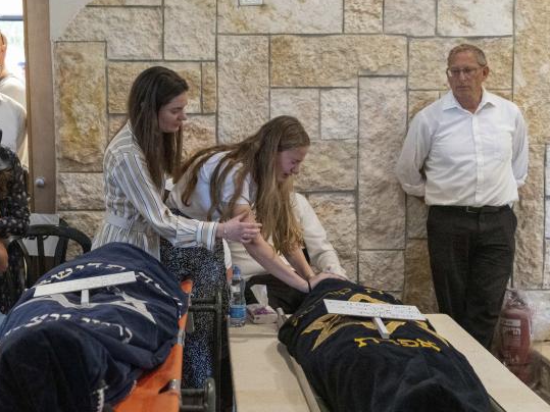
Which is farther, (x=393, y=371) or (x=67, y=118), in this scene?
(x=67, y=118)

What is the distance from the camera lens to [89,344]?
6.72ft

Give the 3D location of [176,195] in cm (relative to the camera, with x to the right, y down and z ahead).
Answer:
(-37, -4, 363)

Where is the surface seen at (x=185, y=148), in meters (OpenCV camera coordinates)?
(-0.42, -0.27, 4.54)

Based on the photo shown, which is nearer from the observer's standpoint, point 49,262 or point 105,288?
point 105,288

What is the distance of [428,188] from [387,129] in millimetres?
346

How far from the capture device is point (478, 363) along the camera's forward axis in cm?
318

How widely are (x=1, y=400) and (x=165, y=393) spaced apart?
43 cm

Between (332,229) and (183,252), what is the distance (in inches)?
51.6

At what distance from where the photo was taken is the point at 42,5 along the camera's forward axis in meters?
4.55

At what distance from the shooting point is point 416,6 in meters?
4.60

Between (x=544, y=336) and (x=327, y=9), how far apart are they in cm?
189

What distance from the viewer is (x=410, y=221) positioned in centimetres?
473

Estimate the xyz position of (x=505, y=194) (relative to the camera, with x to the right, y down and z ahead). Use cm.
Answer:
(104, -5, 449)

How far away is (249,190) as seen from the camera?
3.59 m

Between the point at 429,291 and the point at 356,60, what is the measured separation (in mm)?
1165

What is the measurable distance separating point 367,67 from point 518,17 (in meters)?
0.73

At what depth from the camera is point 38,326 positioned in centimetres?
200

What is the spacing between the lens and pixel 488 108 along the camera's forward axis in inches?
177

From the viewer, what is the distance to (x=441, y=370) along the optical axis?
246 centimetres

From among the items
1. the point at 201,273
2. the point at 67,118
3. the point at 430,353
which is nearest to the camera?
the point at 430,353

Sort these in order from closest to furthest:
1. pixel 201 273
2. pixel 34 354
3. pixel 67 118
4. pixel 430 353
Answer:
1. pixel 34 354
2. pixel 430 353
3. pixel 201 273
4. pixel 67 118

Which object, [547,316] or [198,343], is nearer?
[198,343]
